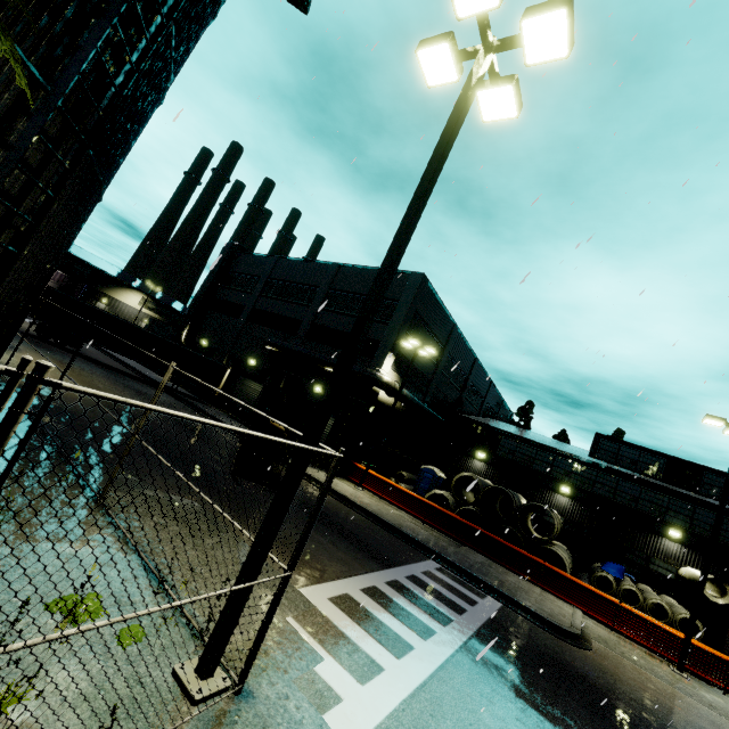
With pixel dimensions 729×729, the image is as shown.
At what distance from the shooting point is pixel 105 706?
3627 mm

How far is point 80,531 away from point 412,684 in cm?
629

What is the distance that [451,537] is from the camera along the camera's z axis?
19.4 meters

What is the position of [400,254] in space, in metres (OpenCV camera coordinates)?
(0.52, -1.59, 5.27)

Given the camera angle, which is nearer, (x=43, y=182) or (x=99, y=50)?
(x=99, y=50)

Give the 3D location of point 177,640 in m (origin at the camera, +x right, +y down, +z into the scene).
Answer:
(-2.48, 3.66, 4.83)

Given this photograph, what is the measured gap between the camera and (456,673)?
23.7 ft

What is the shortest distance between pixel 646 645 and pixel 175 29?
24640 mm

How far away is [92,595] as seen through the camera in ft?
15.1

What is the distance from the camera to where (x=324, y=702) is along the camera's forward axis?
5062 mm

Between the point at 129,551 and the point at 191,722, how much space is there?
10.9ft

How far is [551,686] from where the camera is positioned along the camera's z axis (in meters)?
8.48

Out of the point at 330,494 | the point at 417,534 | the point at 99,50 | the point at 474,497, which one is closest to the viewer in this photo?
the point at 99,50

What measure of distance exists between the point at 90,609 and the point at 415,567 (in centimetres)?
1049

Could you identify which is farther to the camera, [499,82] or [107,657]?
[499,82]

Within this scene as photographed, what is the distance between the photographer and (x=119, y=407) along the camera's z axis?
54.8 feet

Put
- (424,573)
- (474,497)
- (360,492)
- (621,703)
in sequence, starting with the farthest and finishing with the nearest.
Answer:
(474,497) → (360,492) → (424,573) → (621,703)

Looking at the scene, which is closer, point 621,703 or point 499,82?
point 499,82

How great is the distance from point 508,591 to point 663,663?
6744mm

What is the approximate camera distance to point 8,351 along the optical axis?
58.9ft

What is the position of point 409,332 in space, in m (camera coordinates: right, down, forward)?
(3.32, -2.39, 26.88)

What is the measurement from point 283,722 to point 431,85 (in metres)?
10.1

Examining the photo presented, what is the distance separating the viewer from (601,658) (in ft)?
39.0
